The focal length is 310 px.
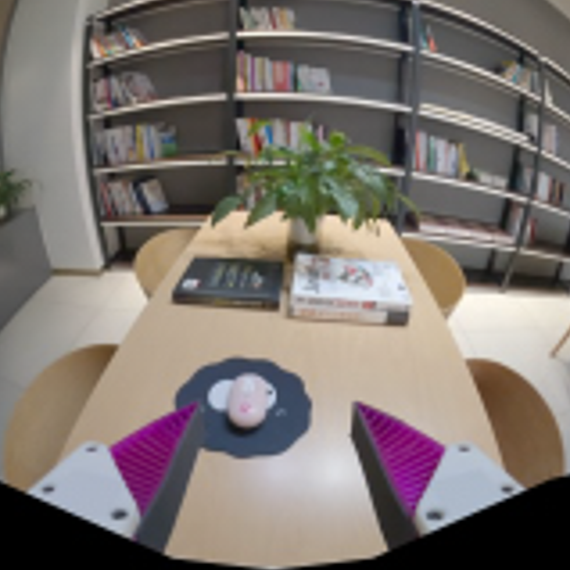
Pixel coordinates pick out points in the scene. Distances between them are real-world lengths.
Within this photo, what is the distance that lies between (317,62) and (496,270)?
2326 mm

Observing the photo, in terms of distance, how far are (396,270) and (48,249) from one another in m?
2.707

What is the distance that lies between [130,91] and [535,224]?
3347 mm

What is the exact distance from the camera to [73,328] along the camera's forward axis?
5.611 feet

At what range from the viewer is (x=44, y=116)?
1.529 meters

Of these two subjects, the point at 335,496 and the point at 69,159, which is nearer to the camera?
the point at 335,496

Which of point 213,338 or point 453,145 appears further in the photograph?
point 453,145

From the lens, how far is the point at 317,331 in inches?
25.00

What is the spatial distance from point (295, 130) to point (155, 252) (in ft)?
4.270

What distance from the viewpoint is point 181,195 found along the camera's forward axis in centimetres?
231.5

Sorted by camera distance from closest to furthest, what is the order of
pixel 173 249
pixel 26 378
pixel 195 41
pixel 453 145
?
pixel 173 249
pixel 26 378
pixel 195 41
pixel 453 145

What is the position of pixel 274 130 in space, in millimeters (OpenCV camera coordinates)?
(-61, -975, 1818)

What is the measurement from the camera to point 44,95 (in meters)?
1.437

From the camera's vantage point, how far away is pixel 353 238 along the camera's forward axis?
1.044 m

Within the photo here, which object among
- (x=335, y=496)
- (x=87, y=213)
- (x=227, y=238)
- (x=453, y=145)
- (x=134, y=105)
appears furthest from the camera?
(x=87, y=213)

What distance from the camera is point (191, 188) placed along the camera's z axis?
2.279 metres

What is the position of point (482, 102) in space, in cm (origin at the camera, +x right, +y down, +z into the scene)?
(150.7, -137.5, 168.9)

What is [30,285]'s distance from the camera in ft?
6.398

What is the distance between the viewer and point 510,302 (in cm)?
210.5

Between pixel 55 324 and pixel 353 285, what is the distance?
2.026 meters

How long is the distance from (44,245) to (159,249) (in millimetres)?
1955

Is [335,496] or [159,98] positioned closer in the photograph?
[335,496]

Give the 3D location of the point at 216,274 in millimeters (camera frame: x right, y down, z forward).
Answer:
(-165, -26, 751)
